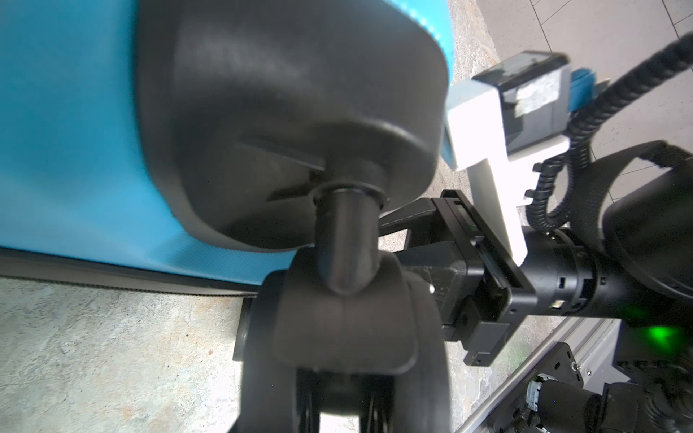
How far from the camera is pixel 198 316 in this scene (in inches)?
8.74

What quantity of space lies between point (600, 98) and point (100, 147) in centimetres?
17.0

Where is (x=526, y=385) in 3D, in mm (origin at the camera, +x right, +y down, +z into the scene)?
(271, 209, 344)

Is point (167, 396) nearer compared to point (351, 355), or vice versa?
point (351, 355)

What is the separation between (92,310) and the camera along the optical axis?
197 mm

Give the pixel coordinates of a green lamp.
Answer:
(659,329)

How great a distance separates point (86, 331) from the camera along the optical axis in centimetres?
19.4

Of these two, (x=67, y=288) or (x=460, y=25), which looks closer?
(x=67, y=288)

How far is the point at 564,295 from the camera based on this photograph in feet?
0.475

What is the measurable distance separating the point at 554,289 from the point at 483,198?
0.071 metres

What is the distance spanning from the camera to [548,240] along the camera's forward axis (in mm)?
151

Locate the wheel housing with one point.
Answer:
(292,123)

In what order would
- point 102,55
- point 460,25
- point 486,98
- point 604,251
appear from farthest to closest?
1. point 460,25
2. point 604,251
3. point 486,98
4. point 102,55

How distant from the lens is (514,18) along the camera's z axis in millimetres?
500

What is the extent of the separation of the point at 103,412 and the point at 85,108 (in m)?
0.253

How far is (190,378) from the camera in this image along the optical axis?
21.3 centimetres

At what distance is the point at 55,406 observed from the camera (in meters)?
0.181

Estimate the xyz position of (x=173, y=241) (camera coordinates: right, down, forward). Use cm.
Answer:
(-5.1, 0.4, 7.5)

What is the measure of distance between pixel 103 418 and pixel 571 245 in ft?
1.158
